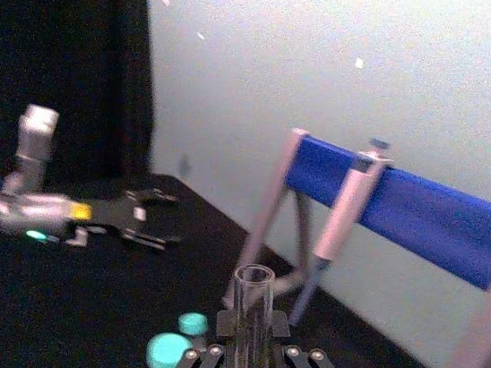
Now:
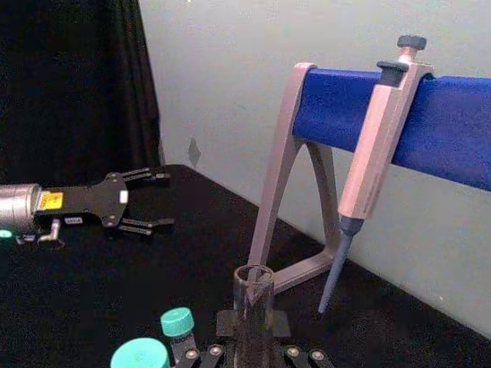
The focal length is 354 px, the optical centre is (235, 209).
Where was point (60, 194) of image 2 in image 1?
[87, 206]
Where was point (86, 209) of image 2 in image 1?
[108, 222]
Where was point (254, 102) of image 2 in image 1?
[249, 137]
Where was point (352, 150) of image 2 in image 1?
[329, 207]
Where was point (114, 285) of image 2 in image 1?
[116, 284]
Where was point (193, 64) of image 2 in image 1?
[197, 91]
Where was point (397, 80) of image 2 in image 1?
[366, 168]
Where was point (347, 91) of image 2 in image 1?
[331, 161]
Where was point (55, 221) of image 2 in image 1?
[79, 228]
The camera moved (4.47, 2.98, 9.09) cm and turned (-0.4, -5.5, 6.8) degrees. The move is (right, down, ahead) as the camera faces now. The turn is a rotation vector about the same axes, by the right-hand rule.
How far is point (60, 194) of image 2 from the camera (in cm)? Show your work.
In image 1: (87, 206)
Lens distortion: small
Corrected for the turn = (87, 206) rotated by (0.4, 5.5, -6.8) degrees = (126, 219)
Shift in x = 126 - 60 = 66 px
Pixels from centre = 126 - 235 = -109 px
Depth = (focal length * move right - pixels from centre * move ahead) / shift = (354 * 4.47 - (-109) * 9.09) / 66 = (1582.38 - (-990.81)) / 66 = 2573.19 / 66 = 39.0 cm
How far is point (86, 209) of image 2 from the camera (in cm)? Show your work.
In image 1: (108, 222)
Lens distortion: small
Corrected for the turn = (108, 222) rotated by (0.4, 5.5, -6.8) degrees = (147, 232)
Shift in x = 147 - 86 = 61 px
Pixels from centre = 147 - 235 = -88 px
Depth = (focal length * move right - pixels from centre * move ahead) / shift = (354 * 4.47 - (-88) * 9.09) / 61 = (1582.38 - (-799.92)) / 61 = 2382.3 / 61 = 39.1 cm
